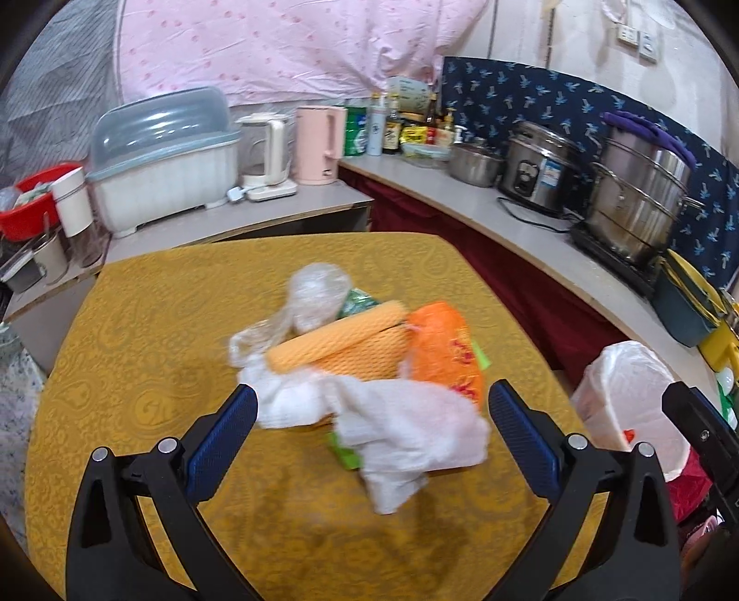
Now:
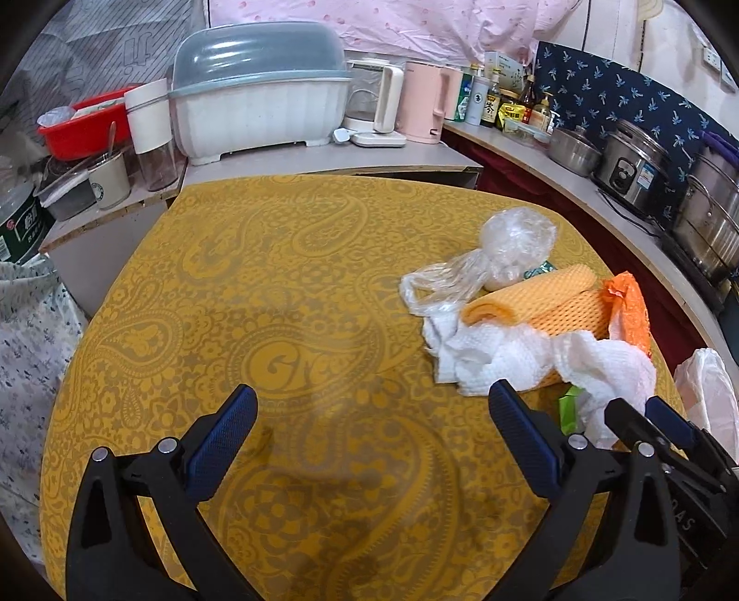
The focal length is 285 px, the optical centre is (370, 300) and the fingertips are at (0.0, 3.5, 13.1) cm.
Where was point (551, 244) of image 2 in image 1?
[342, 291]
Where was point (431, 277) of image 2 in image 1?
[254, 333]
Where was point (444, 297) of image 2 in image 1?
[256, 350]
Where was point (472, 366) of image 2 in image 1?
[261, 406]
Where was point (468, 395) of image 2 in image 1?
[265, 428]
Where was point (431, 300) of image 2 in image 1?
[249, 353]
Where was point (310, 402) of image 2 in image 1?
[164, 431]
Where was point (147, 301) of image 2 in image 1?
[79, 366]
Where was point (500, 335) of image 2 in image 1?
[277, 381]
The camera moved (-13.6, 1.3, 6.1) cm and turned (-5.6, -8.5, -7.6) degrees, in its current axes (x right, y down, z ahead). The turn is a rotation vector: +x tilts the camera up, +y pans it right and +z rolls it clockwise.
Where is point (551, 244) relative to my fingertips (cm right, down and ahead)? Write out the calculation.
In image 1: (342, 291)
Lens distortion: too large to triangulate
Depth by eye: about 20.4 cm
Right of the camera: about 15.4 cm
Down from the camera: about -4.7 cm
Offset = (right, down, depth) - fingertips = (15.4, -4.7, 20.4) - (0.0, 3.5, 13.1) = (15.4, -8.2, 7.3) cm
Is that point where the fingertips would close? no
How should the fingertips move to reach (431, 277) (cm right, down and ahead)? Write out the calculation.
In image 1: (254, 333)
Lens distortion: too large to triangulate
Depth by eye: about 24.2 cm
Right of the camera = (x - centre x) * depth / focal length = (431 - 370) * 24.2 / 285 = 5.2 cm
Down from the camera = (y - centre y) * depth / focal length = (277 - 300) * 24.2 / 285 = -2.0 cm
Offset = (right, down, depth) - fingertips = (5.2, -2.0, 24.2) - (0.0, 3.5, 13.1) = (5.2, -5.5, 11.1) cm
Is that point where the fingertips would close? no
